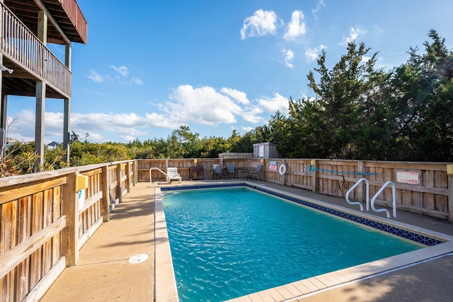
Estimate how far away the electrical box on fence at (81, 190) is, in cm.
243.6
